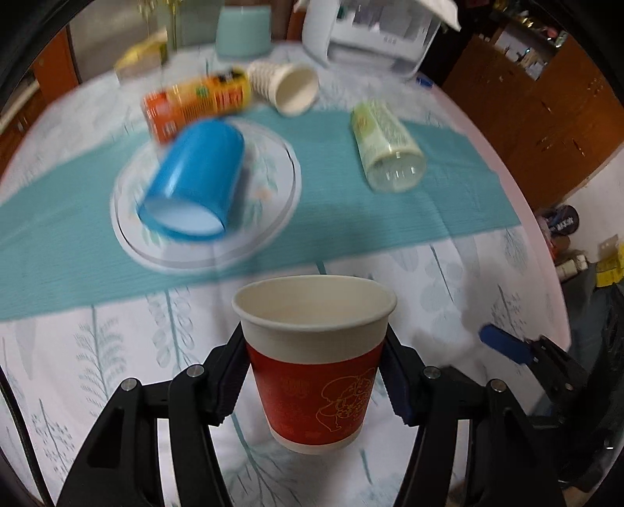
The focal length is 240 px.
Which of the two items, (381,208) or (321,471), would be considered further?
(381,208)

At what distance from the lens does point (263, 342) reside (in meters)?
0.076

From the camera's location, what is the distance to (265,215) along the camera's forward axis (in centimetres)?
20.7

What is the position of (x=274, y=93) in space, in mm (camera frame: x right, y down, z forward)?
(-42, -201, 227)

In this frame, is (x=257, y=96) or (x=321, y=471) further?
(x=257, y=96)

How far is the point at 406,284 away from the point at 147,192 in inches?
8.92

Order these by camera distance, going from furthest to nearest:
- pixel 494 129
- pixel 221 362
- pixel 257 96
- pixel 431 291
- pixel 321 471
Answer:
pixel 494 129 → pixel 257 96 → pixel 431 291 → pixel 321 471 → pixel 221 362

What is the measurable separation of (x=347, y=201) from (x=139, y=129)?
290 mm

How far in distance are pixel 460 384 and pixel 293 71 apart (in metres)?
0.321

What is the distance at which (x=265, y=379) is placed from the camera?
0.084 meters

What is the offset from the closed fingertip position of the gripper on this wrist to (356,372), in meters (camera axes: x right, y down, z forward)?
(0.017, 0.004, -0.052)

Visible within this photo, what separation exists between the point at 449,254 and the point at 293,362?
0.233 m

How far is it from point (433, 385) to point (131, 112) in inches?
17.59

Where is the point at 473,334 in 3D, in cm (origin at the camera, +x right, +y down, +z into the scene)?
(17.3, 7.4, 20.6)

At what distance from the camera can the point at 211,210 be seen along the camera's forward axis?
146 millimetres

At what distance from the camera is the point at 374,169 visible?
21.5 cm

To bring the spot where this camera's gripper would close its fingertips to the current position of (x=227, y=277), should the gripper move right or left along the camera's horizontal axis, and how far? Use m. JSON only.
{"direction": "left", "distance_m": 0.065}

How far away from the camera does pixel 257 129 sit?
24.8 centimetres

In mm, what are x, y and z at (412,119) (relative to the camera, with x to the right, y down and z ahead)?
(180, -256, 338)

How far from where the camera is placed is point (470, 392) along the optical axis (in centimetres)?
6.3

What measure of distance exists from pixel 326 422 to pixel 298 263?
132mm

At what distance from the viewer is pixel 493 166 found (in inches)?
14.18

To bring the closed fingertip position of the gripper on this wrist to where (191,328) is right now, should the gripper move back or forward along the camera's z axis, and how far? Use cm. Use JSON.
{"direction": "forward", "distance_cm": 2.9}

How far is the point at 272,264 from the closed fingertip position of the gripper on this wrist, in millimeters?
77

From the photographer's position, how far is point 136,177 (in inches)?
7.65

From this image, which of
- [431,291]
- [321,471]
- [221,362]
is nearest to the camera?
[221,362]

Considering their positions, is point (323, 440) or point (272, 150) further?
point (272, 150)
